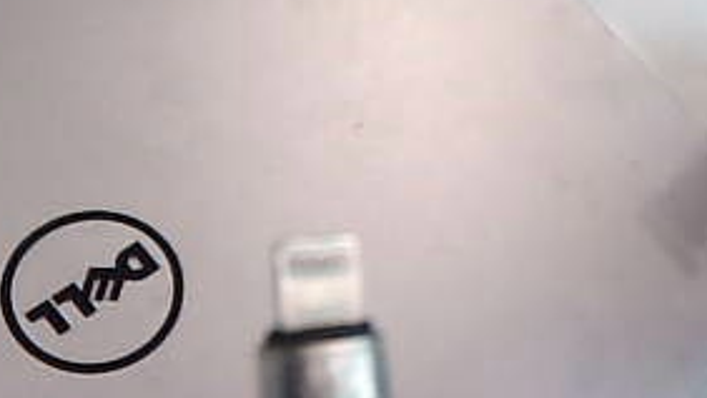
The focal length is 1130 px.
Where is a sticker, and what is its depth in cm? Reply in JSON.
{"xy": [89, 294], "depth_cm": 26.5}
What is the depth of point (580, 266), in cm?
30.1
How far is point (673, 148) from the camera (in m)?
0.324
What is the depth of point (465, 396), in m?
0.278
